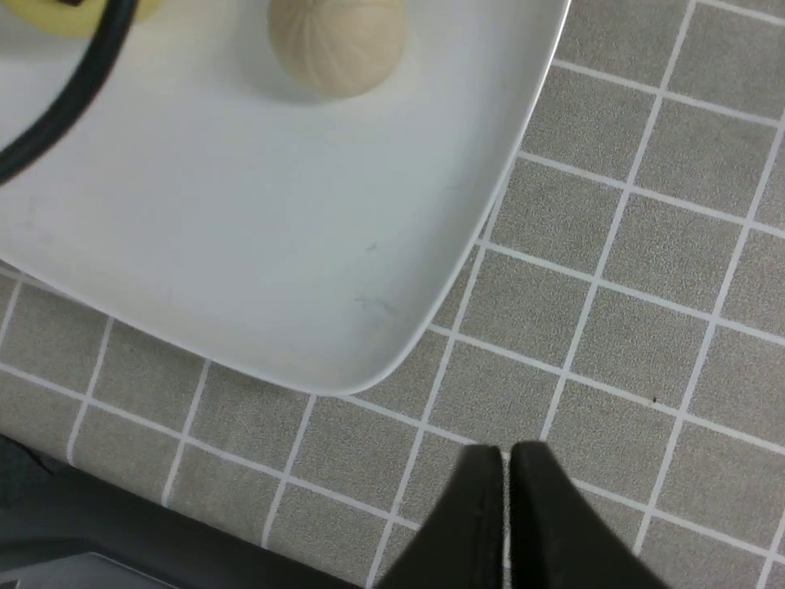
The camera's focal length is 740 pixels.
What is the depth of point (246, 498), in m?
0.33
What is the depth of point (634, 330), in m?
0.31
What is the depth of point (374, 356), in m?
0.30
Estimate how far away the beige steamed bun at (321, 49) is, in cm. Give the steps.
Actual size ~ 5.0 cm
Edges: (272, 49), (403, 49)
Apparent size = 403 - 272 = 131 px
Depth = focal length * actual size / apparent size = 740 * 5.0 / 131 = 28.2 cm
